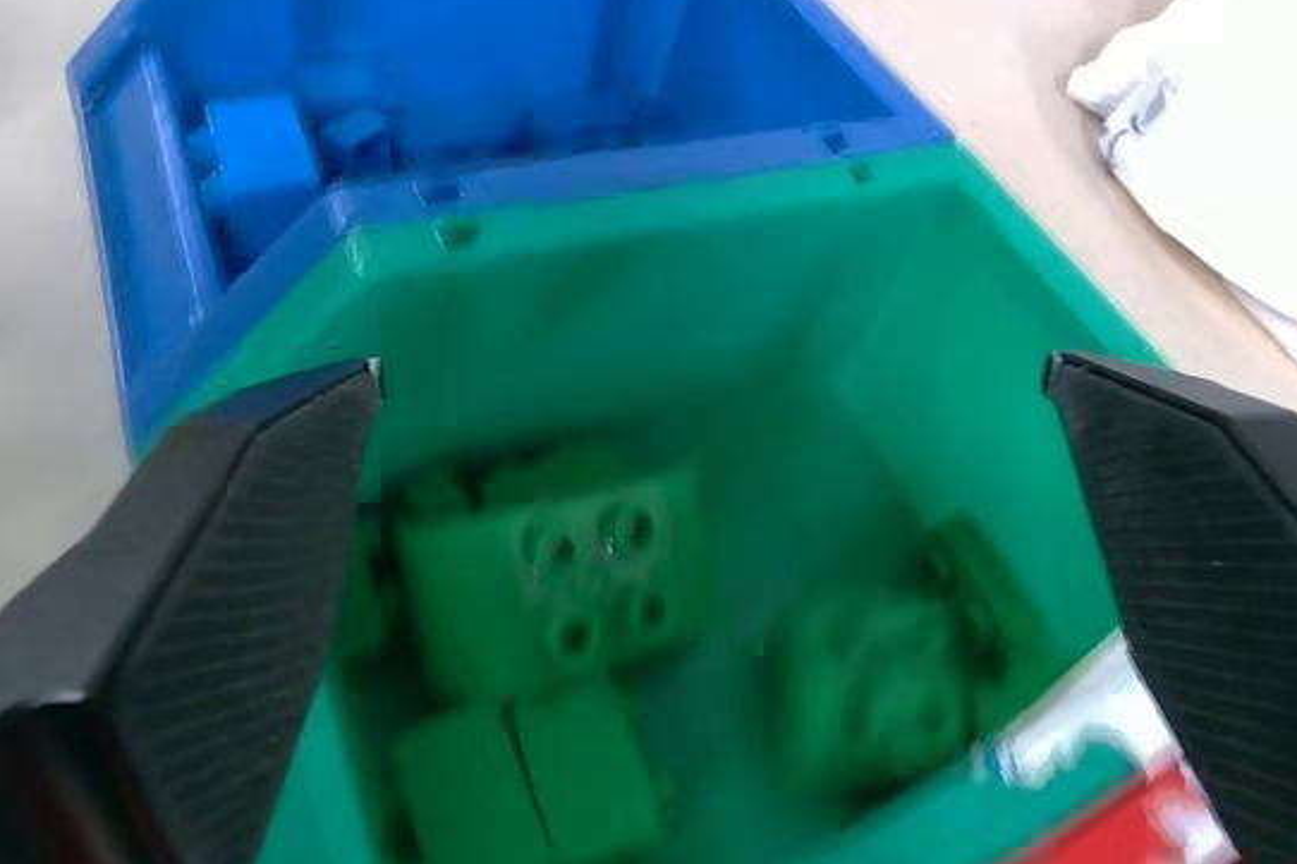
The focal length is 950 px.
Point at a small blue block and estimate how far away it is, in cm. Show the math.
Location: (264, 180)
Opposite edges: (202, 191), (311, 154)
Size in the image = sqrt((311 - 202)^2 + (191 - 154)^2) = 115 px
True size: about 2.4 cm
Depth = focal length * true size / size in the image = 950 * 2.4 / 115 = 19.8 cm
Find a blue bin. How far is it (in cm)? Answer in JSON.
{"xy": [338, 58], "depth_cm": 24.3}
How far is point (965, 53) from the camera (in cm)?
44.0
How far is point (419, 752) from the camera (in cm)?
15.5
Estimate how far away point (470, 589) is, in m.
0.166
